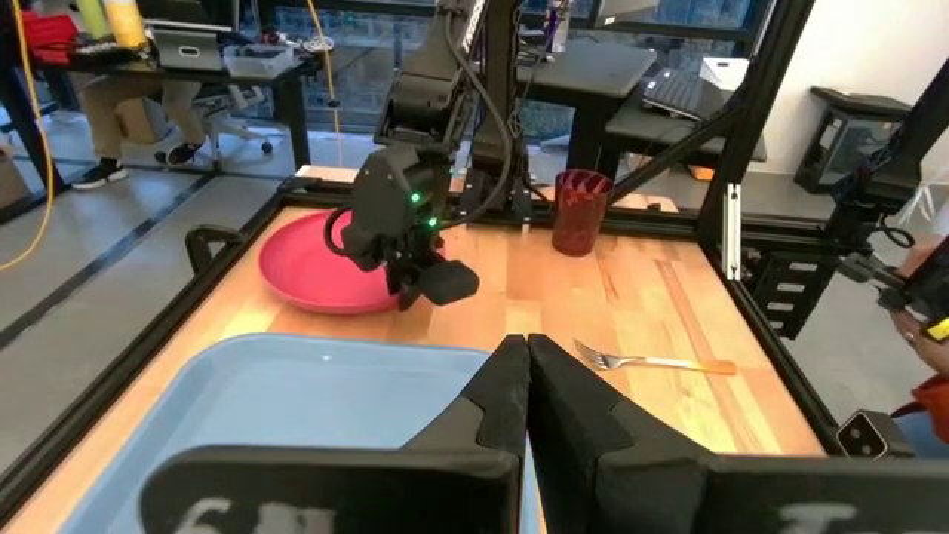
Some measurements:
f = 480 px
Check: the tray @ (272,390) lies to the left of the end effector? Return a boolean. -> True
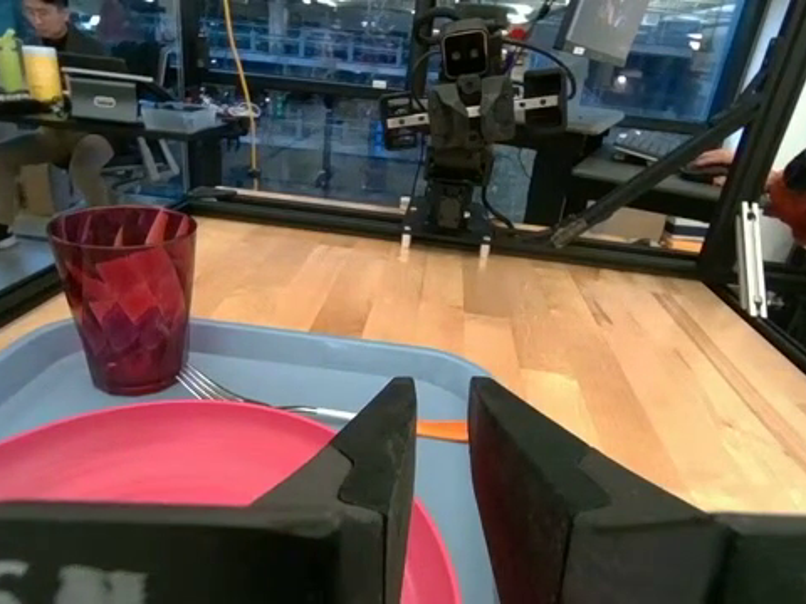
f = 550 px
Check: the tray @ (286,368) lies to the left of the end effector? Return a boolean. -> True
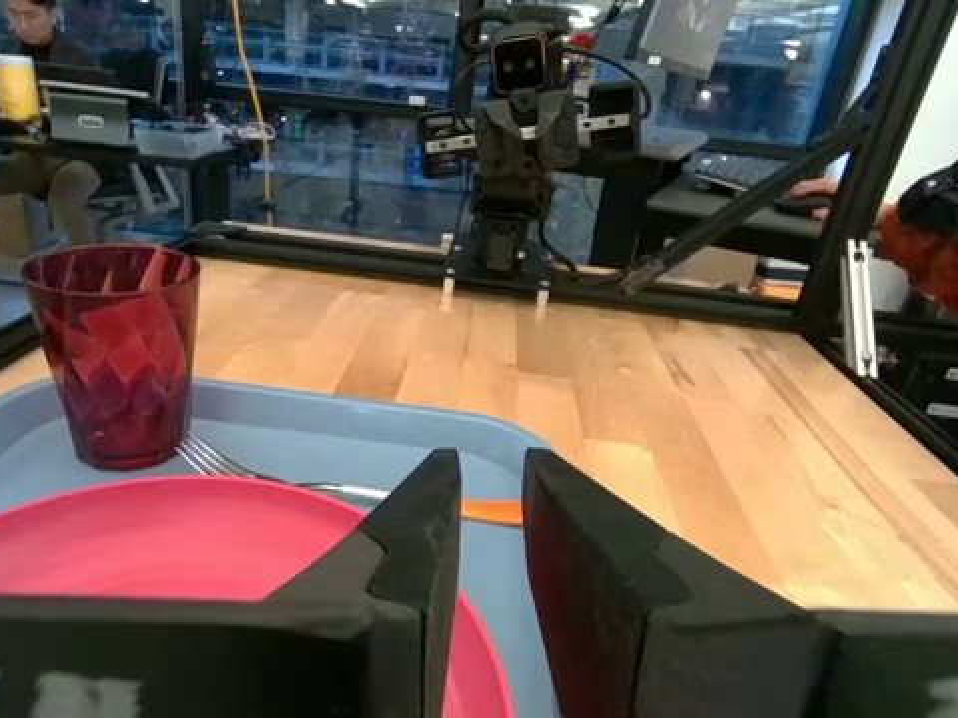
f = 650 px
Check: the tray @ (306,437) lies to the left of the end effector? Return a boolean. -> True
